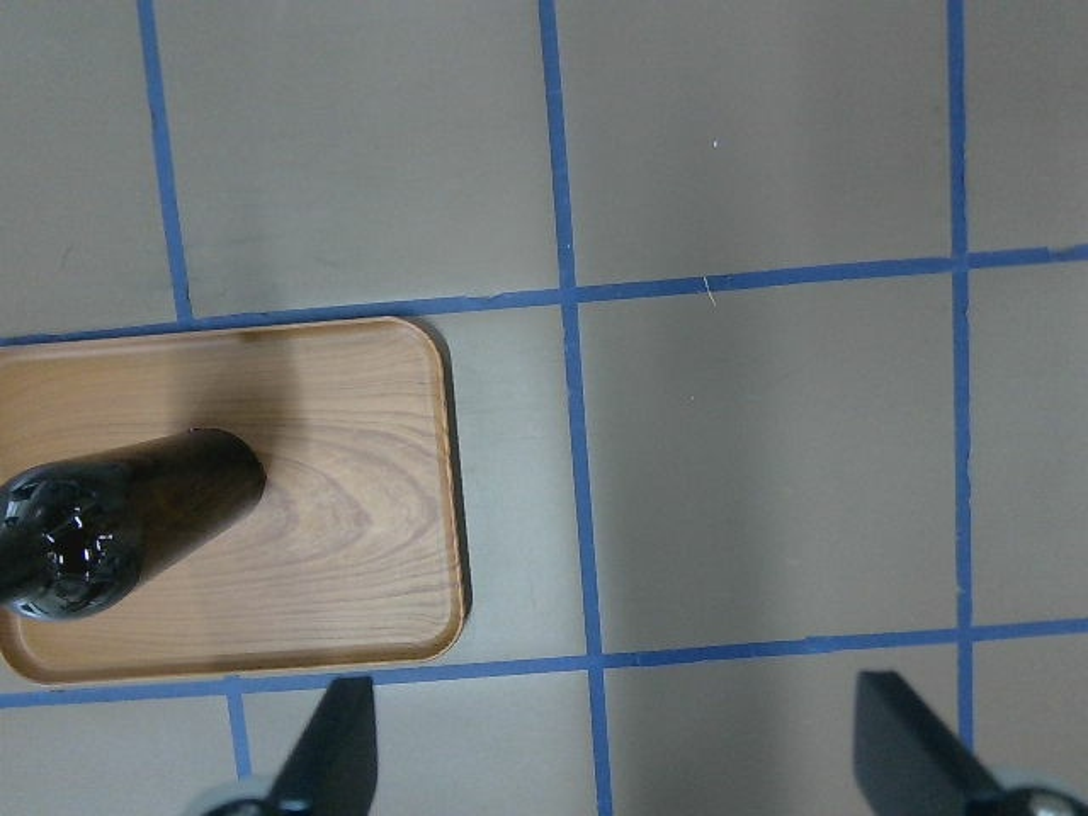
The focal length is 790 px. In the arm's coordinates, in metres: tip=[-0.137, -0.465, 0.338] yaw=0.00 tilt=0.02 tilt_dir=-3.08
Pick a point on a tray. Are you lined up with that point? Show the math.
Tray: at (337, 573)
Spot straight below the gripper: (581, 442)
Error right in the picture ~ -0.161 m
Error up in the picture ~ -0.085 m
Picture right, in the arm's axes = (cos(yaw), sin(yaw)) = (cos(0.00), sin(0.00)) = (1.000, 0.000)
Picture up, in the arm's axes = (-sin(yaw), cos(yaw)) = (0.000, 1.000)
Move = error right * picture right + error up * picture up = -0.161 * (1.000, 0.000) + (-0.085) * (0.000, 1.000) = (-0.161, -0.085) m
Goal = tip + move = (-0.137, -0.465) + (-0.161, -0.085) = (-0.298, -0.550) m
Distance to move = sqrt((-0.161)**2 + (-0.085)**2) = 0.182 m
Lined up (within 0.02 m)? 0.182 >= 0.02, so no
